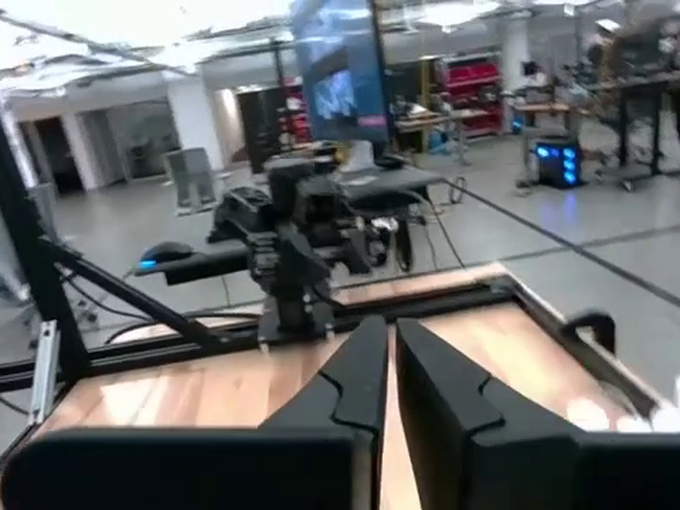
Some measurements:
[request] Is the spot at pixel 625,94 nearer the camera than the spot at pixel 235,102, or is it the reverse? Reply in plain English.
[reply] Between the spot at pixel 235,102 and the spot at pixel 625,94, the nearer to the camera turns out to be the spot at pixel 625,94.
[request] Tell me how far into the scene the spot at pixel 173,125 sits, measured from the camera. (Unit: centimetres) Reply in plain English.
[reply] The spot at pixel 173,125 appears at a camera distance of 519 cm.
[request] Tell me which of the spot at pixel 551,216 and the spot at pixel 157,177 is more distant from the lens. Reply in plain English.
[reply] Seen from the camera, of the spot at pixel 551,216 and the spot at pixel 157,177 the further one is the spot at pixel 157,177.
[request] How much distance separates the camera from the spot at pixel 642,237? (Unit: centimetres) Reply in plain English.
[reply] The z-distance from the camera to the spot at pixel 642,237 is 327 cm.
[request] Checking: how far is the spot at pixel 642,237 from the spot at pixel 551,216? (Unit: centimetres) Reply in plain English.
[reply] Straight-line distance, the spot at pixel 642,237 to the spot at pixel 551,216: 84 cm.
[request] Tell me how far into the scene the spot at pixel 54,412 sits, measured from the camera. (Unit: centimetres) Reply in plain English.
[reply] The spot at pixel 54,412 is at a depth of 67 cm.
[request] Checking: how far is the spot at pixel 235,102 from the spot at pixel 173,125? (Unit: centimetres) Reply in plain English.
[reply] The spot at pixel 235,102 and the spot at pixel 173,125 sit about 76 cm from each other.
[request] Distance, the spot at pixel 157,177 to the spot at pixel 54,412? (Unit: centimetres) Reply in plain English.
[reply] In the real scene, the spot at pixel 157,177 and the spot at pixel 54,412 are separated by 506 cm, point to point.
